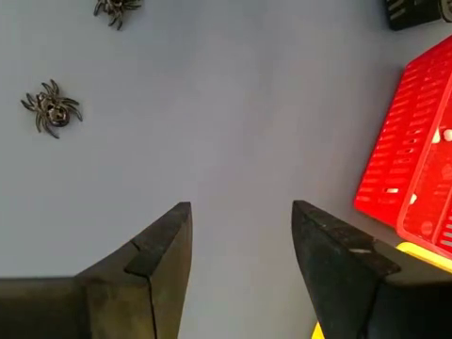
### Which way, right or left, should the dark spider at column 53, row 106 be pushed, as seen from the camera, to bring it to the middle of the picture?
a) right
b) left
a

### Of the right or left border of the picture, which does the dark spider at column 53, row 106 sit away from?
a) right
b) left
a

